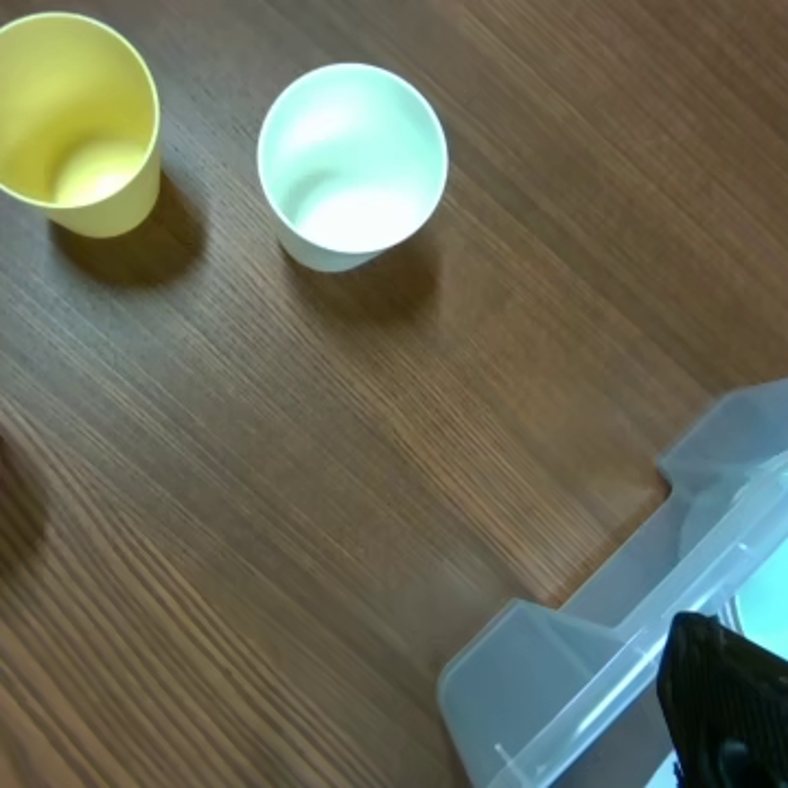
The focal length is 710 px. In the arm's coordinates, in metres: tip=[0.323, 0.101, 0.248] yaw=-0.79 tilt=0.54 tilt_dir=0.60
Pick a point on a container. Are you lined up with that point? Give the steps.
Container: pixel (550, 710)
Spot straight below the gripper: (268, 501)
Offset right in the picture ≈ 0.096 m
Offset up in the picture ≈ -0.065 m
Picture right, in the arm's axes = (cos(yaw), sin(yaw)) = (cos(-0.79), sin(-0.79)) = (0.704, -0.710)
Picture up, in the arm's axes = (-sin(yaw), cos(yaw)) = (0.710, 0.704)
Move = offset right × picture right + offset up × picture up = 0.096 × (0.704, -0.710) + (-0.065) × (0.710, 0.704) = (0.021, -0.114) m
Target = tip + move = (0.323, 0.101) + (0.021, -0.114) = (0.344, -0.013) m
Length of the move = √(0.021² + (-0.114)²) = 0.116 m
Lined up (within 0.02 m)? 0.116 ≥ 0.02, so no
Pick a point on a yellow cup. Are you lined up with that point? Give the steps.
Yellow cup: pixel (58, 97)
Spot straight below the gripper: (268, 501)
Offset right in the picture ≈ -0.098 m
Offset up in the picture ≈ 0.183 m
Picture right, in the arm's axes = (cos(yaw), sin(yaw)) = (cos(-0.79), sin(-0.79)) = (0.704, -0.710)
Picture up, in the arm's axes = (-sin(yaw), cos(yaw)) = (0.710, 0.704)
Move = offset right × picture right + offset up × picture up = -0.098 × (0.704, -0.710) + 0.183 × (0.710, 0.704) = (0.061, 0.198) m
Target = tip + move = (0.323, 0.101) + (0.061, 0.198) = (0.384, 0.299) m
Length of the move = √(0.061² + 0.198²) = 0.207 m
Lined up (within 0.02 m)? 0.207 ≥ 0.02, so no
